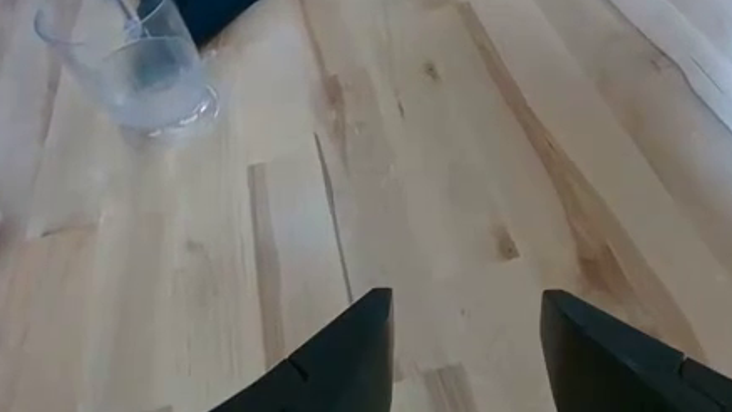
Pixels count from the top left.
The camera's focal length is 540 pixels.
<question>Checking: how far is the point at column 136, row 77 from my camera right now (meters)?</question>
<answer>0.343</answer>
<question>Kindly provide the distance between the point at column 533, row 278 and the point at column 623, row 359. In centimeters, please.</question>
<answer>19.7</answer>
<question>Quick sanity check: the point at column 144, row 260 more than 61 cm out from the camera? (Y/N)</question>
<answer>N</answer>
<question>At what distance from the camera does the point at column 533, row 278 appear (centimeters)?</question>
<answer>26.2</answer>
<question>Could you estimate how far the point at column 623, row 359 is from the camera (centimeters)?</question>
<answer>7.2</answer>
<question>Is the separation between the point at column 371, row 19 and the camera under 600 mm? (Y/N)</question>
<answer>Y</answer>
